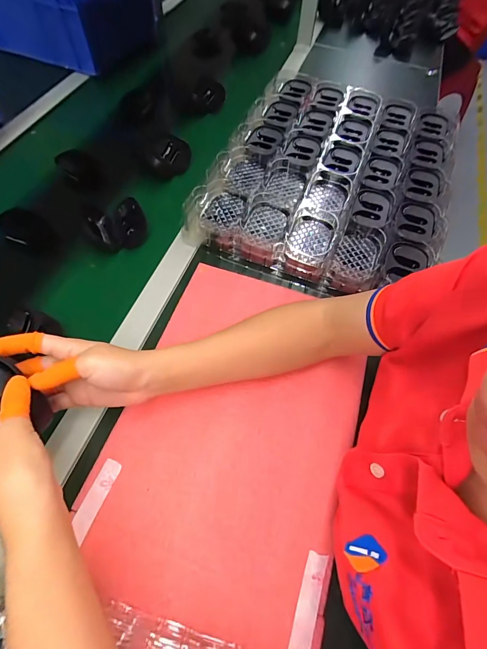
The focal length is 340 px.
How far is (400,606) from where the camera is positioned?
208 mm

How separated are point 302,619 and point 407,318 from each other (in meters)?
0.298

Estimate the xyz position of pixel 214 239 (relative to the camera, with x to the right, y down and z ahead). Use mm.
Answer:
(-45, -131, 525)

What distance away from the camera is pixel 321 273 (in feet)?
1.643

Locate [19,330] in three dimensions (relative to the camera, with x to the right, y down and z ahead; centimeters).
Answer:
(-29.6, 0.8, 45.2)

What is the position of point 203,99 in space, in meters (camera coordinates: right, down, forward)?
(-0.090, -0.503, 0.764)

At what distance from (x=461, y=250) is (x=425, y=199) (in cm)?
105.8

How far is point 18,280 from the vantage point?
1.762 feet

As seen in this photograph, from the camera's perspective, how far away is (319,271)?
1.638ft

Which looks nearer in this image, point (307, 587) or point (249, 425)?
point (307, 587)

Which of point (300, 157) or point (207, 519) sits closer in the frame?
point (207, 519)

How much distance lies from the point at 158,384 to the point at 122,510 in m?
0.136

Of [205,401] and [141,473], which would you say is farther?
[205,401]

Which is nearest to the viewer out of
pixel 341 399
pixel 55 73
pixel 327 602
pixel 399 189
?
pixel 327 602

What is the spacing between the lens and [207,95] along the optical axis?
760 millimetres

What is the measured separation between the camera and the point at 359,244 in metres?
0.530

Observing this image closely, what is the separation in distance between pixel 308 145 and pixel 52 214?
0.482 m

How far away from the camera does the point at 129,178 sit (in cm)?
66.1

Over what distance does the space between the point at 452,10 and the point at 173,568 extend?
1803 mm

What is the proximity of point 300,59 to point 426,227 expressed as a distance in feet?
2.627

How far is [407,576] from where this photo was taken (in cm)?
22.0

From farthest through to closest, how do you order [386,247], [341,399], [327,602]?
1. [386,247]
2. [341,399]
3. [327,602]

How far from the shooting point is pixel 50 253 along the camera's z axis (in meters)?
0.559
